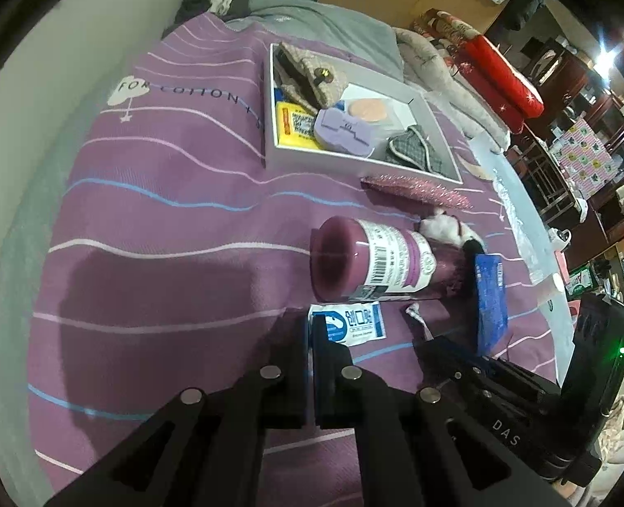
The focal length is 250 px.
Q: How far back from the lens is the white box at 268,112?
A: 219 mm from the camera.
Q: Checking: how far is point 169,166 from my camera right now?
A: Point 169,166 sits about 147 mm away.
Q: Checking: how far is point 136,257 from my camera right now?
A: It's 112 mm away.
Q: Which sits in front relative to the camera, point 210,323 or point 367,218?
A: That would be point 210,323.
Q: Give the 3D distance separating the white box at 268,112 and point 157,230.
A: Roughly 163 mm in a straight line.
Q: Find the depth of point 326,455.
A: 111 mm or so.
